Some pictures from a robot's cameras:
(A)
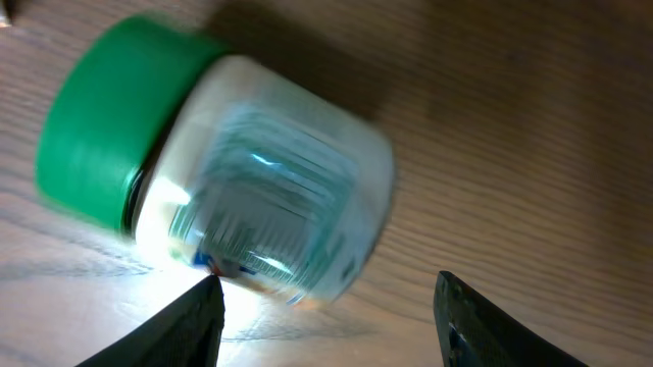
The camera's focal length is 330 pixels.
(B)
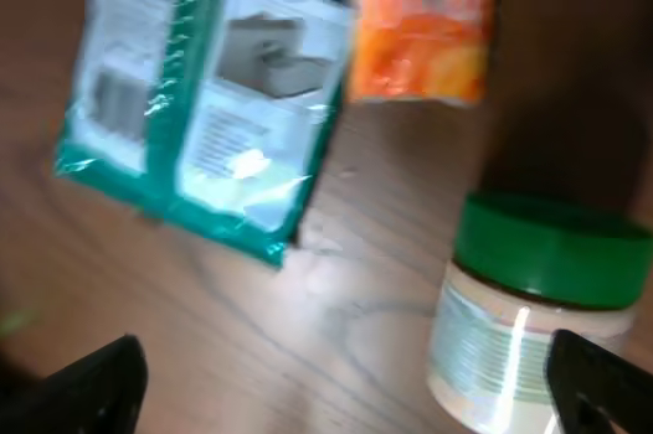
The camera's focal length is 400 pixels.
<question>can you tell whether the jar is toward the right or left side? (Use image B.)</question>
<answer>right</answer>
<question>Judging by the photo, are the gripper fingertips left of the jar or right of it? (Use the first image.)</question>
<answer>right</answer>
